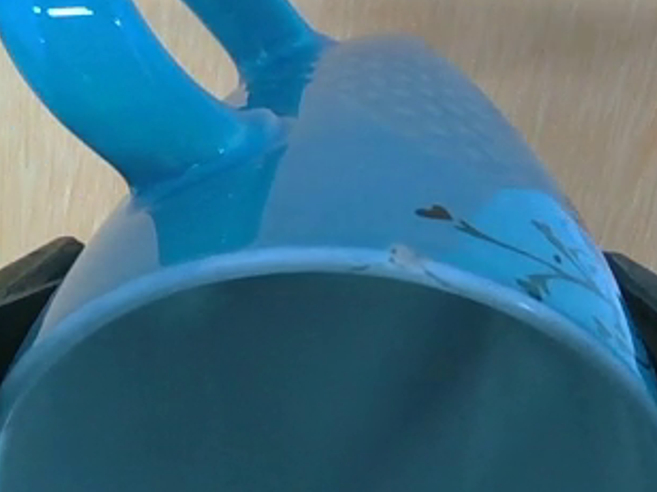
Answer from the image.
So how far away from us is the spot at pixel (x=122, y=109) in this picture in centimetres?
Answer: 8.5 centimeters
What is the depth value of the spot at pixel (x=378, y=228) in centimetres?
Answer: 8.0 centimeters
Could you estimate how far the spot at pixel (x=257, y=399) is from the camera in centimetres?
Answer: 13.8 centimeters
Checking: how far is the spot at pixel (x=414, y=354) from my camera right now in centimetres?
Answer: 14.0 centimeters
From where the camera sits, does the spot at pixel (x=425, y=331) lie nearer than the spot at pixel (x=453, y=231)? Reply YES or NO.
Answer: NO
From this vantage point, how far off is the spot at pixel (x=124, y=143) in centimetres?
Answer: 8.8 centimeters
